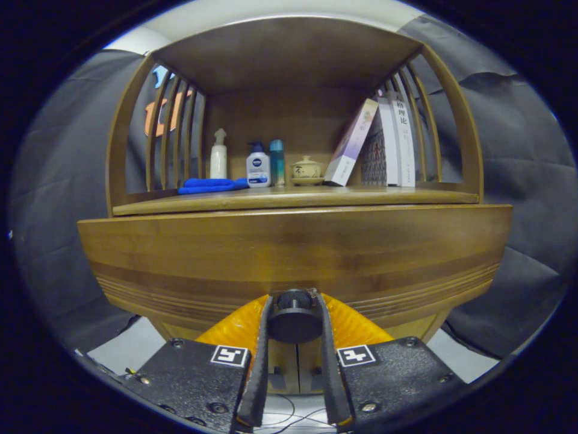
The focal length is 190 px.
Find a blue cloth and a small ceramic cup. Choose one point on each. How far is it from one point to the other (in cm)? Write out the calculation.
Blue cloth: pixel (197, 185), depth ≈ 37.7 cm
Small ceramic cup: pixel (307, 169), depth ≈ 44.0 cm
Offset in the image plane ≈ 24.6 cm
Depth offset = 44.0 - 37.7 = 6.3 cm
Distance = sqrt(offset in the image plane^2 + depth offset^2) = sqrt(24.6^2 + 6.3^2) = 25.4 cm
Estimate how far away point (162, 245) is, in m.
0.14
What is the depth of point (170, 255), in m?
0.14
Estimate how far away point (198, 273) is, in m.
0.14
